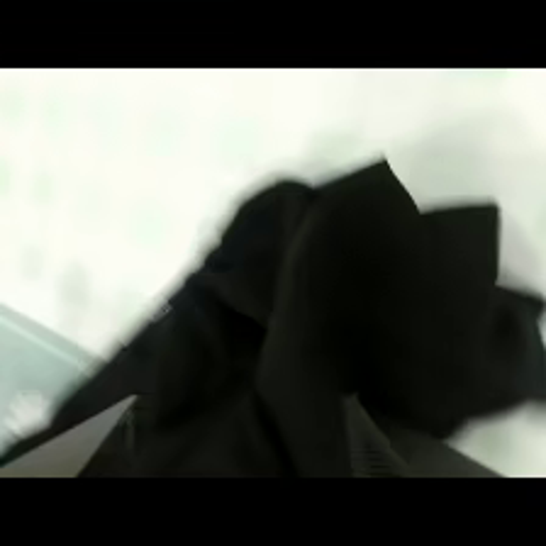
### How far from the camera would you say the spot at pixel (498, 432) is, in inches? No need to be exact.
I'd estimate 12 inches.

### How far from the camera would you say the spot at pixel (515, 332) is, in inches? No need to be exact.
I'd estimate 11 inches.

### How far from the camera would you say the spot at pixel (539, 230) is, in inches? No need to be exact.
I'd estimate 11 inches.

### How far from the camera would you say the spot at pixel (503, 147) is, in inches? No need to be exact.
I'd estimate 12 inches.

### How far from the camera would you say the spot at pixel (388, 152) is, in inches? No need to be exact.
I'd estimate 13 inches.

